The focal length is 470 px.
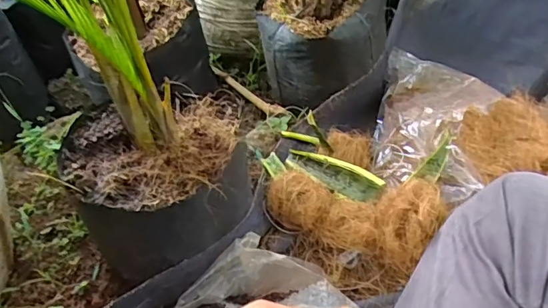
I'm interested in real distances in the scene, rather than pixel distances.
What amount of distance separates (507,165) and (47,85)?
75.8 cm

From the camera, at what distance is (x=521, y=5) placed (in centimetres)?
73.8

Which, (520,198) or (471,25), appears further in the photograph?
(471,25)

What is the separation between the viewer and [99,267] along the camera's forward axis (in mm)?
605

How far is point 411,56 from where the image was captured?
2.563 feet

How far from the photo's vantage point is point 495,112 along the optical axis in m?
0.668

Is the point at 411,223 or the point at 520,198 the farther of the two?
the point at 411,223

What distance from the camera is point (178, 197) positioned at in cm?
46.5

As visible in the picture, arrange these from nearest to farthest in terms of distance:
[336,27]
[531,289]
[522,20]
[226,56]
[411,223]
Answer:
[531,289] < [411,223] < [336,27] < [522,20] < [226,56]

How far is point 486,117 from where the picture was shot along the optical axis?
0.652 metres

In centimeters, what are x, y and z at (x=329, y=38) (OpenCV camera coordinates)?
(7.7, -16.0, 65.3)

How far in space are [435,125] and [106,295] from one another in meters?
0.475

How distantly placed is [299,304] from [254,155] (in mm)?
251

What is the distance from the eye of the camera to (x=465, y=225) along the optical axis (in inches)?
19.62

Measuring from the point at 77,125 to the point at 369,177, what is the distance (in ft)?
1.221

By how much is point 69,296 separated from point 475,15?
73.2 centimetres

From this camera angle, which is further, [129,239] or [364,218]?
[364,218]

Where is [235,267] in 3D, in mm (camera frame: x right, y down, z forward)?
(-44, 129, 537)

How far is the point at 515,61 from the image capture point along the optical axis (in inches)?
29.70

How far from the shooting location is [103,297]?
21.98 inches

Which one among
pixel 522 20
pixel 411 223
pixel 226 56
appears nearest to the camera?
pixel 411 223

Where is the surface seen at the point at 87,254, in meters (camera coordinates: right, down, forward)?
(-0.244, 0.131, 0.616)

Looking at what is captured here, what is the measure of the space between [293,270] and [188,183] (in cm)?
16.8
